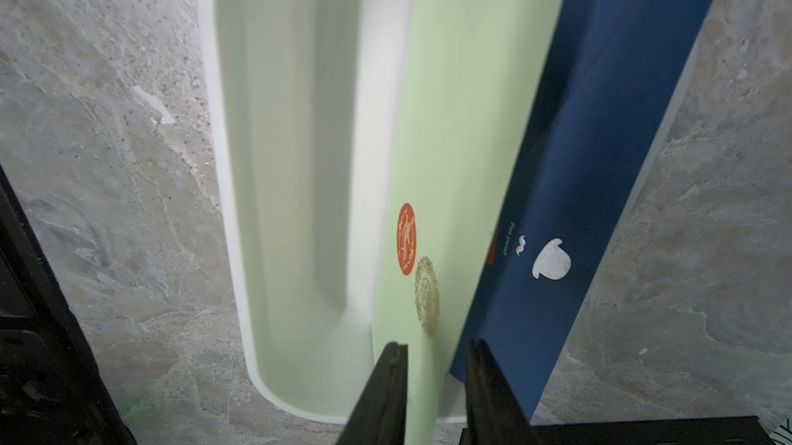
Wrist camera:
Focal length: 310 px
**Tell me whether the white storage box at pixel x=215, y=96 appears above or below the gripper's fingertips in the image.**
above

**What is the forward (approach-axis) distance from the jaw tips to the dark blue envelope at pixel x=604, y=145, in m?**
around 0.048 m

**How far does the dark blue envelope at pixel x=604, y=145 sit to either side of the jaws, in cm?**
right by 6.4 cm

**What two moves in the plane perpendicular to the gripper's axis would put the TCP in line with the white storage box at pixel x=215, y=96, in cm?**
left by 7.0 cm, then up by 6.5 cm

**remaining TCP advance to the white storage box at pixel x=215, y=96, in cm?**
around 3.8 cm

